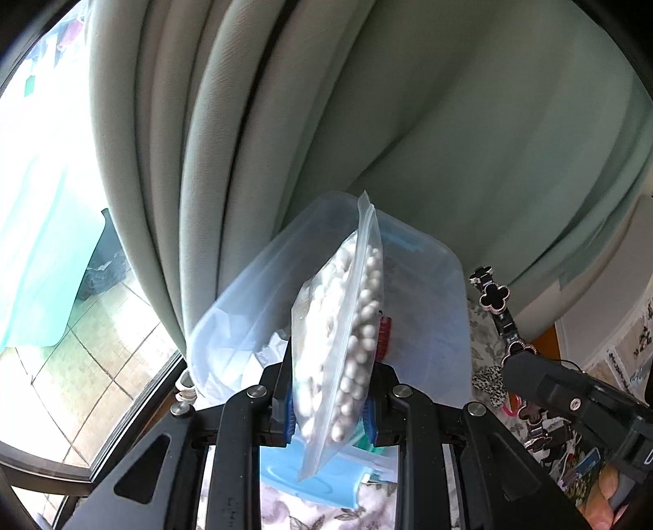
- Quick check: how far is the red hair clip seen at 386,334 from the light blue lid seen at 286,469?
- 0.204 meters
- Which is at a greater distance from the camera, the light blue lid seen at 286,469 or the red hair clip seen at 386,334?
- the red hair clip
- depth check: pixel 377,264 vs pixel 205,324, which is farther
- pixel 205,324
- Does pixel 347,100 lie farther from the camera than pixel 488,373? Return a boolean.
- false
- Is pixel 533,301 nearer the camera than pixel 209,442, or is it the reverse?
- pixel 209,442
